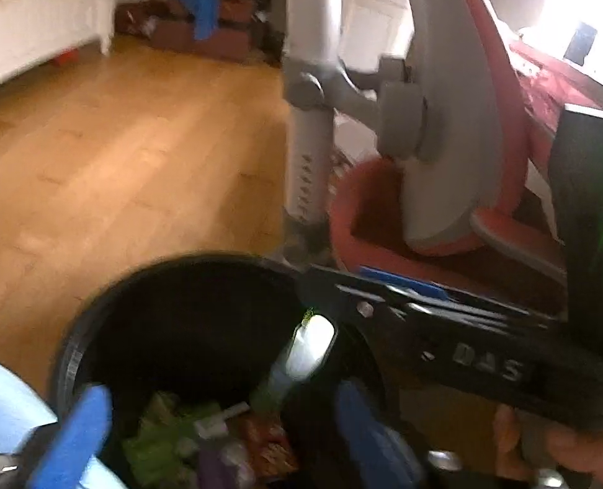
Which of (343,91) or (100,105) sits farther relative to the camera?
(100,105)

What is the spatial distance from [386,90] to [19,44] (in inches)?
72.13

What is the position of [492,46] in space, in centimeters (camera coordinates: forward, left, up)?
(31.8, -20.5, 20.3)

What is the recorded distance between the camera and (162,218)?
3.397 ft

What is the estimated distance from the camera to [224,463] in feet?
1.25

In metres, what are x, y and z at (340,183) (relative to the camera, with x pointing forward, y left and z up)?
(0.678, -0.071, 0.108)

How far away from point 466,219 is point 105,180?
3.505ft

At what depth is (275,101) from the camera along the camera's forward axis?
1.93 metres

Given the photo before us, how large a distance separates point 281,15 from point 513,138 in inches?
110.24

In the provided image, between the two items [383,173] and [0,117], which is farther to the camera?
[0,117]

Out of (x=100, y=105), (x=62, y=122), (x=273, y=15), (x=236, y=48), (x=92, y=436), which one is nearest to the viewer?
(x=92, y=436)

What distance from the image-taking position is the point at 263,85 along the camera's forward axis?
208.9 cm

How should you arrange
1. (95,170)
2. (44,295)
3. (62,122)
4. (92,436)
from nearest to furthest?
(92,436) < (44,295) < (95,170) < (62,122)

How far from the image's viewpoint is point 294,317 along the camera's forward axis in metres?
0.38

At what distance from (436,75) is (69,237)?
0.93 m

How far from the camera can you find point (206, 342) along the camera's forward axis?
414 mm

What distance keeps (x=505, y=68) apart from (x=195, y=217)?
0.93 meters

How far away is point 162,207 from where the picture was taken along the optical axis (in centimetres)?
106.8

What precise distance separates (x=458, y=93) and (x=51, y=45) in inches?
82.59

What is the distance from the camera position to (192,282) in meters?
0.36

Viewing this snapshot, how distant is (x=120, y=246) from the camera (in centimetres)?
91.4

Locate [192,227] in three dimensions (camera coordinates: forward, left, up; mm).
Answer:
(1041, 304, 50)
